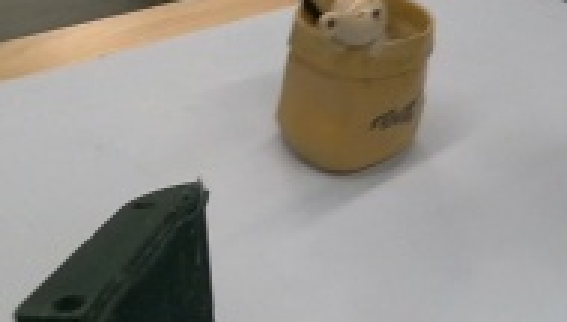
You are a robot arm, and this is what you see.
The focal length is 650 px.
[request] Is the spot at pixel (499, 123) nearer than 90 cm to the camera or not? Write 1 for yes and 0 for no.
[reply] 1
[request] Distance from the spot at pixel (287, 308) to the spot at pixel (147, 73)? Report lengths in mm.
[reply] 224 mm
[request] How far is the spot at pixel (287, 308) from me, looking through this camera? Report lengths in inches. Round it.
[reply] 11 in
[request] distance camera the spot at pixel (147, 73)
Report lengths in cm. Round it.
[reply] 45 cm
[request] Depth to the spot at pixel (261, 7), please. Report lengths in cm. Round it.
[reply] 59 cm
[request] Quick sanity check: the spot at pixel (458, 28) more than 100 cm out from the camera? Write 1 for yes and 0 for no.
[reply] 0
